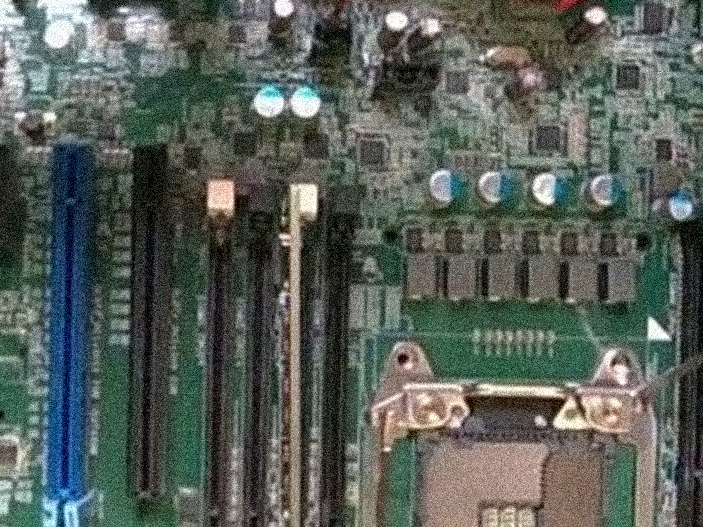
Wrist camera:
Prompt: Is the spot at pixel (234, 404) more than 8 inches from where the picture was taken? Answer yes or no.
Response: yes

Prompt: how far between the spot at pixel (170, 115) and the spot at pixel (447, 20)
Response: 3.0 inches

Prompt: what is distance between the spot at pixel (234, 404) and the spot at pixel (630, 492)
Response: 4.2 inches

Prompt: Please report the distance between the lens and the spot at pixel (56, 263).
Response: 9.2 inches

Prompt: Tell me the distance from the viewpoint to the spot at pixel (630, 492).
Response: 10.1 inches

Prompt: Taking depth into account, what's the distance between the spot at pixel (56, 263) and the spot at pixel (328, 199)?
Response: 2.9 inches

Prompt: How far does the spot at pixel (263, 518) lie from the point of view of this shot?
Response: 9.5 inches

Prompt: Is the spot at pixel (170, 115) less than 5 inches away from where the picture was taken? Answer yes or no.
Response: no

